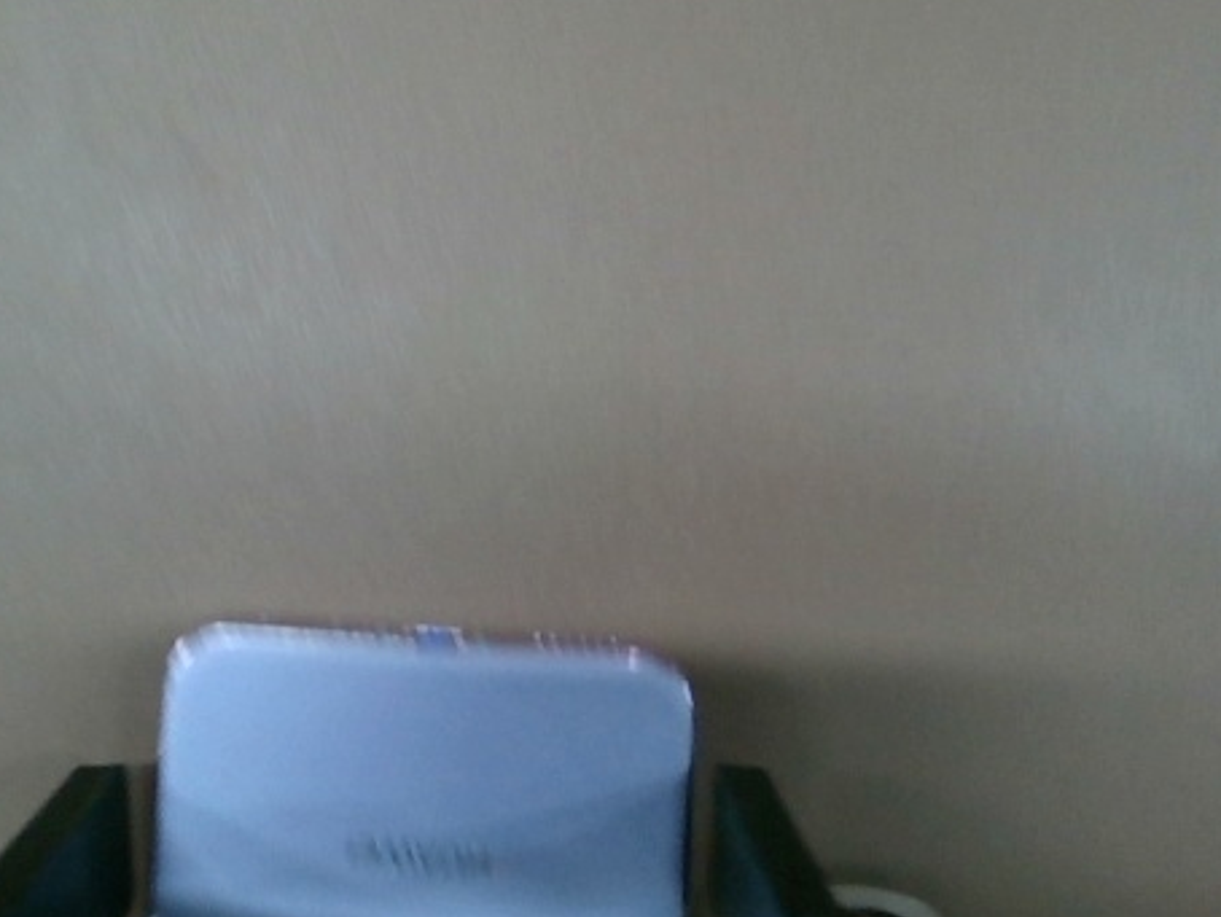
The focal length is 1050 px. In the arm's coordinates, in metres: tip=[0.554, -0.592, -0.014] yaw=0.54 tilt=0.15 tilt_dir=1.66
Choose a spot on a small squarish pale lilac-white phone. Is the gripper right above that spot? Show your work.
Small squarish pale lilac-white phone: at (420, 837)
Going straight down, the gripper lands at: (421, 795)
Error right in the image ≈ 0.000 m
Error up in the image ≈ 0.004 m
Image right, in the arm's axes = (cos(yaw), sin(yaw)) = (cos(0.54), sin(0.54)) = (0.858, 0.514)
Image up, in the arm's axes = (-sin(yaw), cos(yaw)) = (-0.514, 0.858)
Move = error right · image right + error up · image up = 0.000 · (0.858, 0.514) + 0.004 · (-0.514, 0.858) = (-0.002, 0.003) m
New position = tip + move = (0.554, -0.592) + (-0.002, 0.003) = (0.552, -0.589) m
Distance to move = √((-0.002)² + 0.003²) = 0.004 m
Lined up (within 0.02 m)? 0.004 < 0.02, so yes
